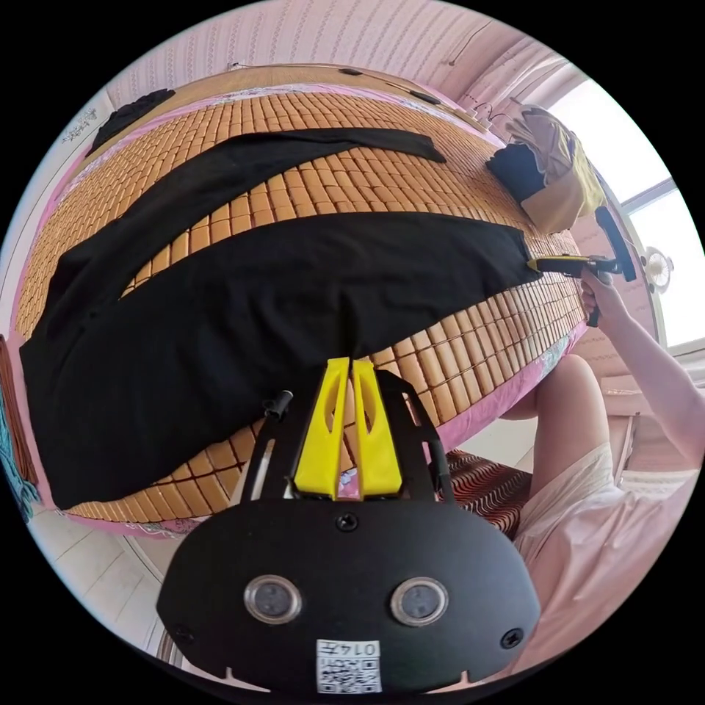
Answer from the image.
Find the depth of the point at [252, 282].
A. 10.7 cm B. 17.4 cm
B
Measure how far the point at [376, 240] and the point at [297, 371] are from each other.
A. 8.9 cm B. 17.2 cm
B
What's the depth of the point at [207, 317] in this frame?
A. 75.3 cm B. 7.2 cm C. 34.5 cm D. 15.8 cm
D
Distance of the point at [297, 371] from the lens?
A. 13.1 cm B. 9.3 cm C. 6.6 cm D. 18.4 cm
D
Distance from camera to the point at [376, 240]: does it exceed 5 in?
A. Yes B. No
A
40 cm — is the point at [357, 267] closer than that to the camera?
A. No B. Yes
B
